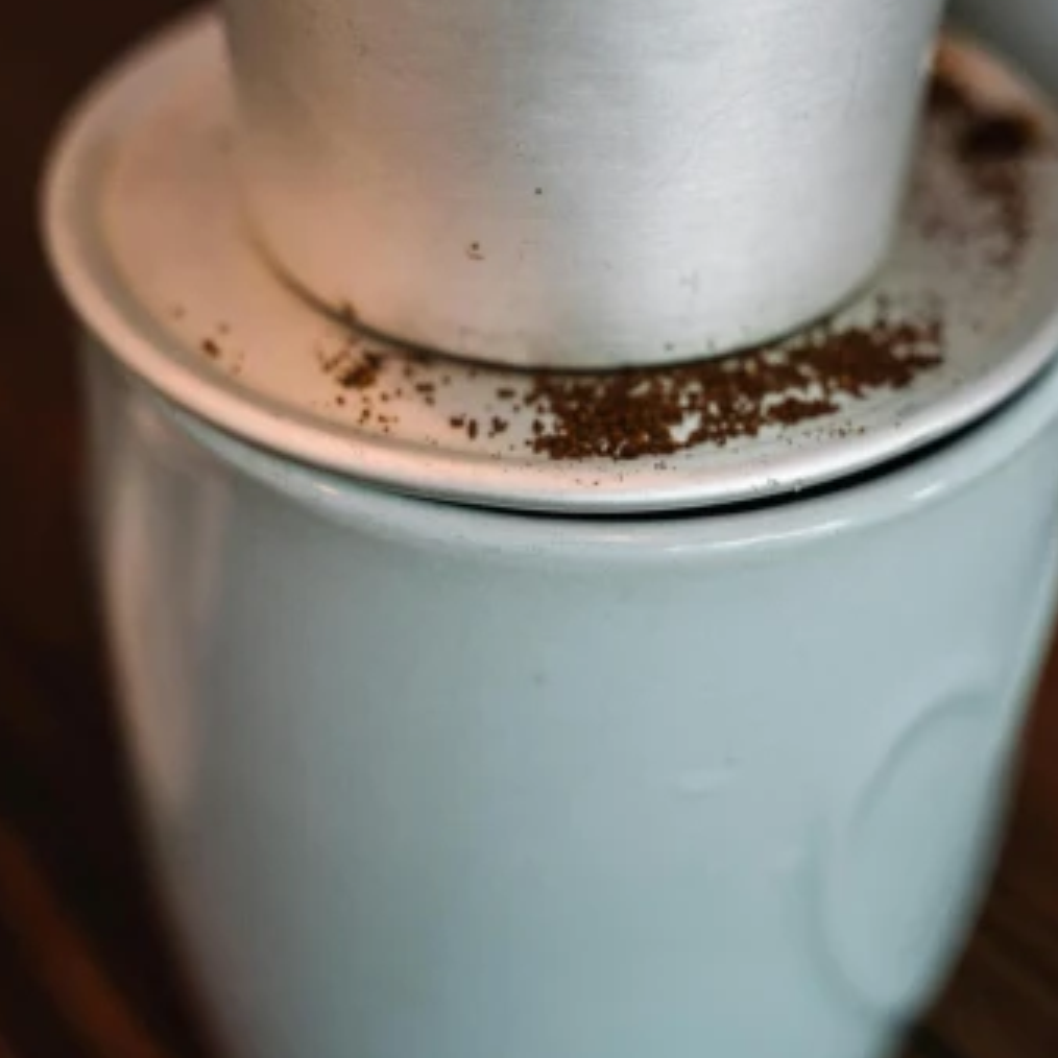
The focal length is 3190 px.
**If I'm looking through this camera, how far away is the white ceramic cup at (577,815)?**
25.5 cm

